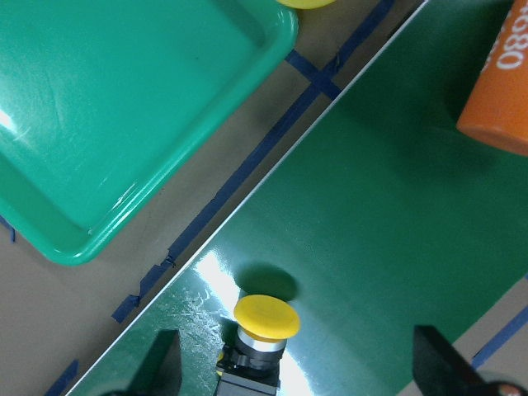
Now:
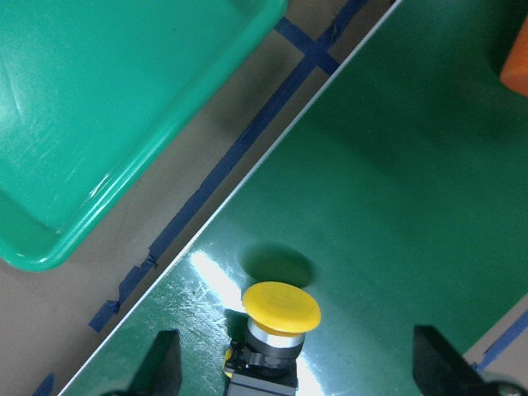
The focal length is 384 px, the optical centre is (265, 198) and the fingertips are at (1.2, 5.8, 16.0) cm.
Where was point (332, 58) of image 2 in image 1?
[334, 86]
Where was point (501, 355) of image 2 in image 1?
[488, 360]
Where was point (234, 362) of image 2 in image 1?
[225, 363]
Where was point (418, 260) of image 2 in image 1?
[389, 280]
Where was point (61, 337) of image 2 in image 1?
[87, 326]
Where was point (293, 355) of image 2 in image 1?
[275, 359]
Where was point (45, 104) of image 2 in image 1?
[84, 120]
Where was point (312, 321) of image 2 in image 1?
[291, 330]
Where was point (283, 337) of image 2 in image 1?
[266, 343]
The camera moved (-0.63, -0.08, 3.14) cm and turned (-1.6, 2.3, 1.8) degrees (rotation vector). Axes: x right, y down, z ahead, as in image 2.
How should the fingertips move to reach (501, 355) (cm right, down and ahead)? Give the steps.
Same point in image 1: (488, 360)
Lens distortion: small
Corrected for the turn = (488, 360) rotated by (1.6, -2.3, -1.8) degrees = (470, 338)
Parallax in x = 470 − 501 = -31 px
Pixels from centre = 470 − 265 = 205 px
Depth = (focal length × move right − pixels from centre × move ahead) / parallax = (384 × (-0.63) − 205 × 3.14) / (-31) = (-241.92 − 643.7) / (-31) = -885.62 / (-31) = 28.6 cm
Right of the camera ≈ 17.7 cm
Down from the camera ≈ 11.8 cm
From the fingertips = (right, down, depth) − fingertips = (17.7, 11.8, 28.6) − (1.2, 5.8, 16.0) = (16.5, 6.0, 12.6) cm
If I closed now, would that point be between the fingertips? no
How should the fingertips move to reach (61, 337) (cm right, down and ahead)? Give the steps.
Same point in image 1: (87, 326)
Lens distortion: small
Corrected for the turn = (87, 326) rotated by (1.6, -2.3, -1.8) degrees = (74, 322)
Parallax in y = 322 − 337 = -15 px
Pixels from centre = 322 − 198 = 124 px
Depth = (focal length × move down − pixels from centre × move ahead) / parallax = (384 × (-0.08) − 124 × 3.14) / (-15) = (-30.72 − 389.36) / (-15) = -420.08 / (-15) = 28.0 cm
Right of the camera = (x − centre x) × depth / focal length = (61 − 265) × 28.0 / 384 = -14.9 cm
Down from the camera = (y − centre y) × depth / focal length = (337 − 198) × 28.0 / 384 = 10.1 cm
From the fingertips = (right, down, depth) − fingertips = (-14.9, 10.1, 28.0) − (1.2, 5.8, 16.0) = (-16.1, 4.3, 12.0) cm
If I closed now, would that point be between the fingertips? no
